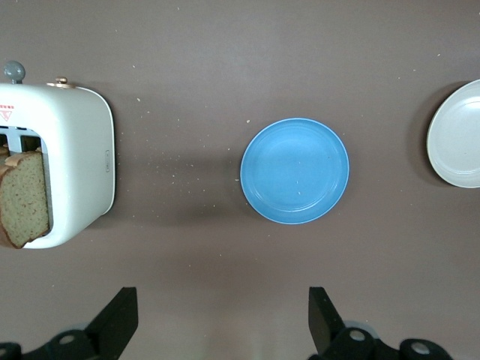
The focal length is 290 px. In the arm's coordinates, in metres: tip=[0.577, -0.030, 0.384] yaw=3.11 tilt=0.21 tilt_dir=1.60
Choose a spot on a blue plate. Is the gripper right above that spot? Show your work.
Blue plate: pixel (294, 170)
Spot straight below the gripper: (233, 154)
Error right in the picture ≈ 0.113 m
Error up in the picture ≈ -0.031 m
Picture right, in the arm's axes = (cos(yaw), sin(yaw)) = (cos(3.11), sin(3.11)) = (-1.000, 0.032)
Picture up, in the arm's axes = (-sin(yaw), cos(yaw)) = (-0.032, -1.000)
Move = error right · picture right + error up · picture up = 0.113 · (-1.000, 0.032) + (-0.031) · (-0.032, -1.000) = (-0.112, 0.035) m
Target = tip + move = (0.577, -0.030) + (-0.112, 0.035) = (0.465, 0.005) m
Length of the move = √((-0.112)² + 0.035²) = 0.117 m
Lined up (within 0.02 m)? 0.117 ≥ 0.02, so no
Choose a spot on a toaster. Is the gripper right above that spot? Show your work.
Toaster: pixel (62, 118)
Spot straight below the gripper: (233, 154)
Error right in the picture ≈ -0.215 m
Error up in the picture ≈ 0.084 m
Picture right, in the arm's axes = (cos(yaw), sin(yaw)) = (cos(3.11), sin(3.11)) = (-1.000, 0.032)
Picture up, in the arm's axes = (-sin(yaw), cos(yaw)) = (-0.032, -1.000)
Move = error right · picture right + error up · picture up = -0.215 · (-1.000, 0.032) + 0.084 · (-0.032, -1.000) = (0.212, -0.091) m
Target = tip + move = (0.577, -0.030) + (0.212, -0.091) = (0.789, -0.121) m
Length of the move = √(0.212² + (-0.091)²) = 0.231 m
Lined up (within 0.02 m)? 0.231 ≥ 0.02, so no
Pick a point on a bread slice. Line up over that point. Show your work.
Bread slice: pixel (24, 208)
Spot straight below the gripper: (233, 154)
Error right in the picture ≈ -0.253 m
Error up in the picture ≈ -0.019 m
Picture right, in the arm's axes = (cos(yaw), sin(yaw)) = (cos(3.11), sin(3.11)) = (-1.000, 0.032)
Picture up, in the arm's axes = (-sin(yaw), cos(yaw)) = (-0.032, -1.000)
Move = error right · picture right + error up · picture up = -0.253 · (-1.000, 0.032) + (-0.019) · (-0.032, -1.000) = (0.254, 0.011) m
Target = tip + move = (0.577, -0.030) + (0.254, 0.011) = (0.831, -0.019) m
Length of the move = √(0.254² + 0.011²) = 0.254 m
Lined up before the move (within 0.02 m)? 0.254 ≥ 0.02, so no
